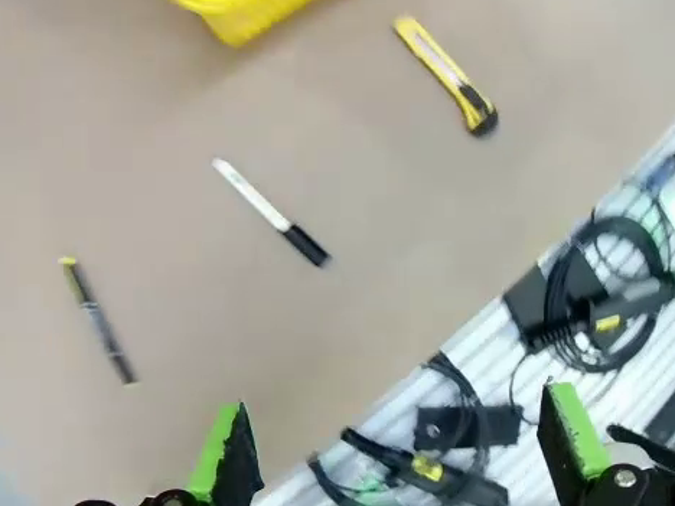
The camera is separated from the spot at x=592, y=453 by 10.0 cm.
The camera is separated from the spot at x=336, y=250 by 48.2 cm.
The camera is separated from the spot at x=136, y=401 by 45.9 cm.
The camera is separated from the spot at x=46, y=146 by 43.8 cm.
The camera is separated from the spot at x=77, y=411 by 45.0 cm.
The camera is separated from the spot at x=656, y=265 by 69.1 cm.
